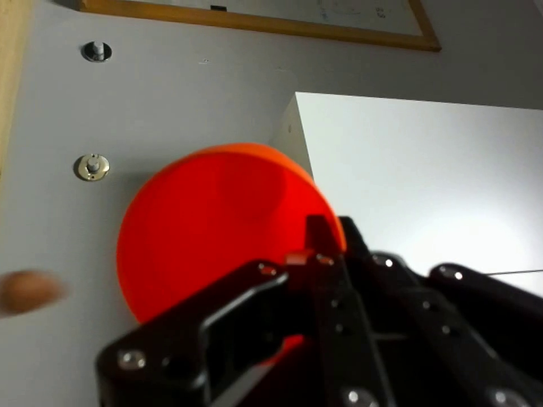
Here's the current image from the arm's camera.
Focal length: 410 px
Question: what is distance of pixel column 403, row 295 to the camera
Answer in meters. Return JSON.
Answer: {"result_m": 0.104}

Question: Measured from the camera, is pixel column 149, row 93 farther than pixel column 330, row 350? Return JSON.
Answer: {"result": true}

Question: what's the real distance pixel column 403, row 295 to pixel column 505, row 118
Answer in meters. Return JSON.
Answer: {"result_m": 0.863}

Question: How far apart, point to point, are pixel column 330, row 350 and pixel column 149, row 93 (meters)? Return JSON.
Answer: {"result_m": 0.841}

